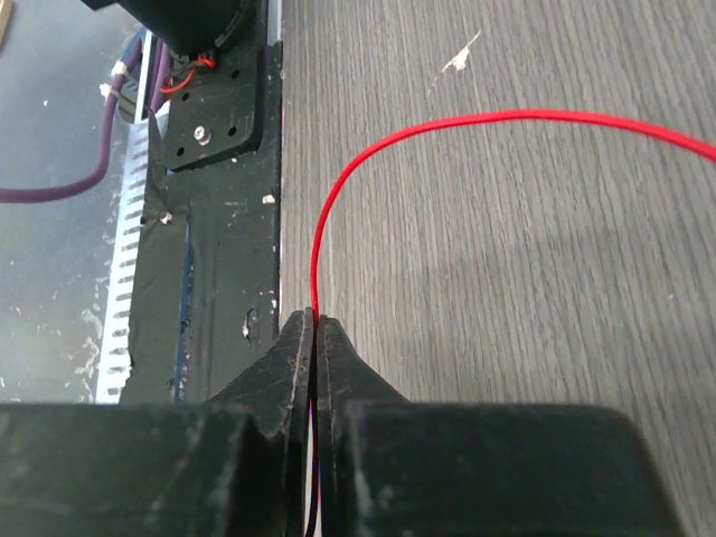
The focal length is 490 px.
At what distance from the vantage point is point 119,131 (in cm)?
33.7

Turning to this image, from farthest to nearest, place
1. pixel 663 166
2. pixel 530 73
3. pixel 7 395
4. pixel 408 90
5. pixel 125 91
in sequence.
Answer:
pixel 125 91, pixel 7 395, pixel 408 90, pixel 530 73, pixel 663 166

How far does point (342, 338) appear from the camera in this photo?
120 millimetres

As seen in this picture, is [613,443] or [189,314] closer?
[613,443]

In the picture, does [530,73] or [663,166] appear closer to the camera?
[663,166]

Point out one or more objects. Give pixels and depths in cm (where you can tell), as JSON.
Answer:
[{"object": "red cable", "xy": [373, 151]}, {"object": "table", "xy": [574, 291], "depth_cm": 17.7}]

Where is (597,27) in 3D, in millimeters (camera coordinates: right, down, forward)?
(96, -97, 200)

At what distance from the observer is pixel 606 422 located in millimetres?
35

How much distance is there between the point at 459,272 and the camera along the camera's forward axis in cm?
19.8

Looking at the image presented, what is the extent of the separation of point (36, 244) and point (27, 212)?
0.039 metres

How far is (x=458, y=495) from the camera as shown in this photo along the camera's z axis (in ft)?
0.102

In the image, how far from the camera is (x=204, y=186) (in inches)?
10.91

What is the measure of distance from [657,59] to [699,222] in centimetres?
6.5

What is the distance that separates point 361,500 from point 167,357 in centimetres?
24.7

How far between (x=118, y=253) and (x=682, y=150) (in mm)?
293

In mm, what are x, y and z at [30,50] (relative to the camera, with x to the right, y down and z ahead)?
(-316, -211, 443)

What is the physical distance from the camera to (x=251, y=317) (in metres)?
0.238

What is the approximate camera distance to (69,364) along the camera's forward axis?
0.288 metres
